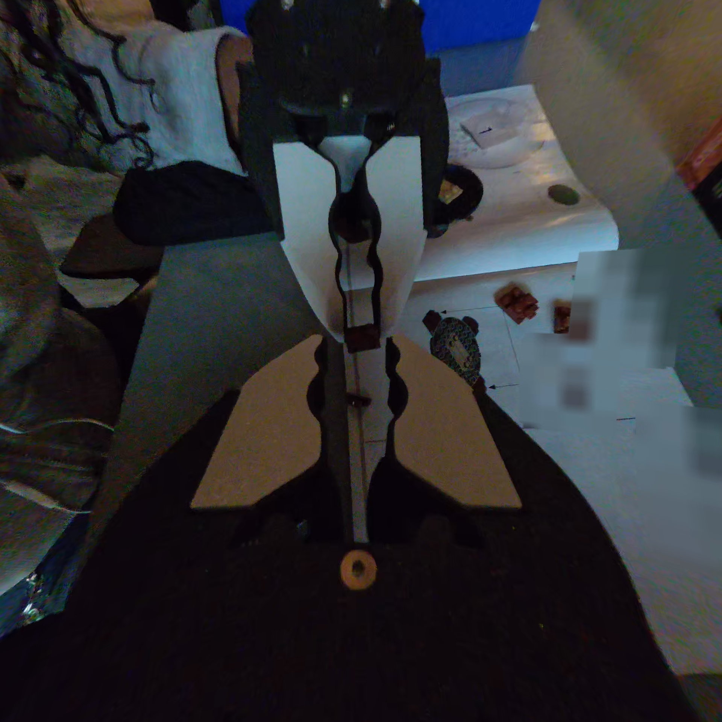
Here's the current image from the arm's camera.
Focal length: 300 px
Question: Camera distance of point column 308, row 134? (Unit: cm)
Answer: 13.8 cm

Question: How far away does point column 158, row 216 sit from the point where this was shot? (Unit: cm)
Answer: 23.0 cm

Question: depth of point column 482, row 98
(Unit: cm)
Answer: 26.5 cm

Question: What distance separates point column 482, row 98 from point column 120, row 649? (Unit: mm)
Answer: 376 mm

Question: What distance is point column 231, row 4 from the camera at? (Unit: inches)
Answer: 9.7 in

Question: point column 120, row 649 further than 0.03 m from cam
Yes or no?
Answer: Yes

